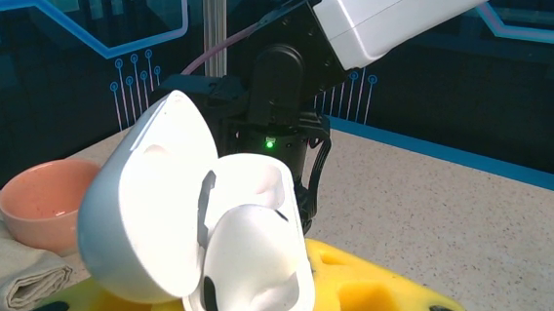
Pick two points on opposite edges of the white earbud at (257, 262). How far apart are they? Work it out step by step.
Physical span ~ 1.4 cm
Opposite edges: (205, 259), (297, 265)
Span in pixels = sqrt((297 - 205)**2 + (265 - 259)**2) = 92 px
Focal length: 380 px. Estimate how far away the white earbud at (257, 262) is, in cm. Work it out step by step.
Distance from the camera = focal length * physical span / span in pixels = 380 * 1.4 / 92 = 5.8 cm
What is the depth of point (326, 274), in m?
0.069
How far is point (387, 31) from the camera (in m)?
0.232
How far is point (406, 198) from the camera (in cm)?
54.1
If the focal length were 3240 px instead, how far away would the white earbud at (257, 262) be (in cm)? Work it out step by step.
Distance from the camera = focal length * physical span / span in pixels = 3240 * 1.4 / 92 = 49.3 cm
